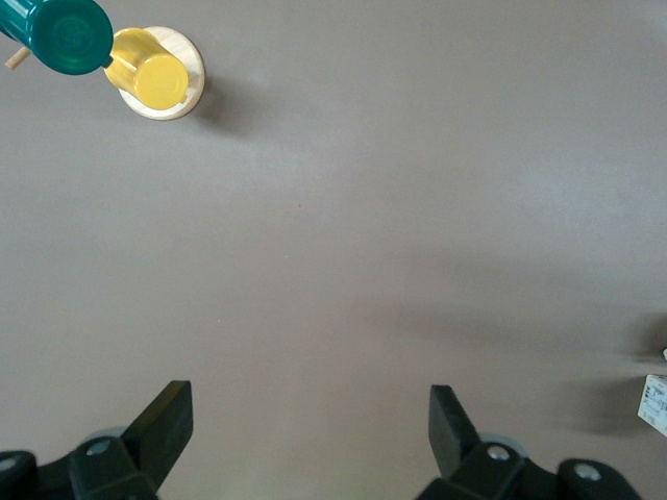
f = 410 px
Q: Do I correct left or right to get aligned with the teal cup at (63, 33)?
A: left
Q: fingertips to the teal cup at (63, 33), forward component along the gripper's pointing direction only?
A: approx. 7.3 in
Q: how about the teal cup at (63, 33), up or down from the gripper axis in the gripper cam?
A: up
